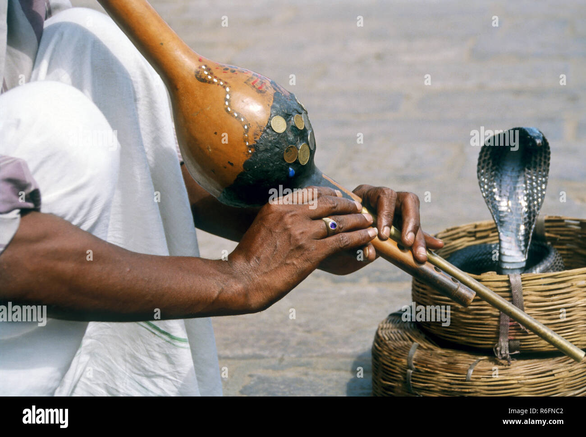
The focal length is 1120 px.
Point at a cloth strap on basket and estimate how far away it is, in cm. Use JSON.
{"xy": [505, 322], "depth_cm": 130.6}
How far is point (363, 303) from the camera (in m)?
1.79
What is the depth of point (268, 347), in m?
1.65
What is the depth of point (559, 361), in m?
1.30
